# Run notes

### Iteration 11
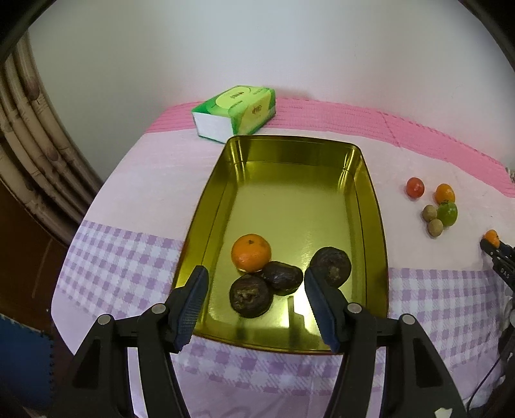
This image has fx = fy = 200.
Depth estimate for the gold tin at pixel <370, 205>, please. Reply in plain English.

Around 18.6 centimeters.

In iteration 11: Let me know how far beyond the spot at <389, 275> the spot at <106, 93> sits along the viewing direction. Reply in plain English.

Something like 24.9 centimeters.


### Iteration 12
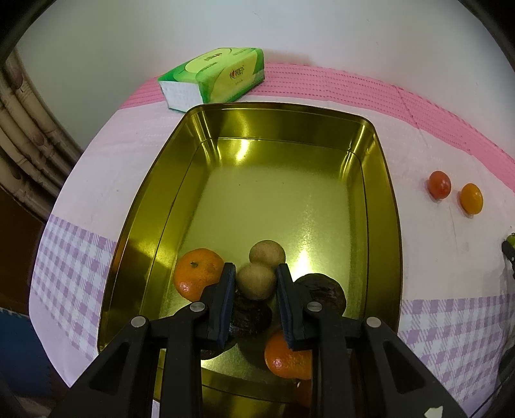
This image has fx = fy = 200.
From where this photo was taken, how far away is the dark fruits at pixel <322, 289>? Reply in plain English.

About 10.7 centimeters from the camera.

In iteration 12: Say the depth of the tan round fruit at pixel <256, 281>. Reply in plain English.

10.7 centimeters or so.

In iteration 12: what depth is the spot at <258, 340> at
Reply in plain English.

Estimated at 12.1 centimeters.

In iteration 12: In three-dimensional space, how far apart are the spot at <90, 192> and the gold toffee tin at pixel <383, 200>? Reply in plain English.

Straight line: 32.9 centimeters.

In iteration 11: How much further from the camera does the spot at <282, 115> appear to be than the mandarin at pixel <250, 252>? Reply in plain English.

I'd say 19.2 centimeters.

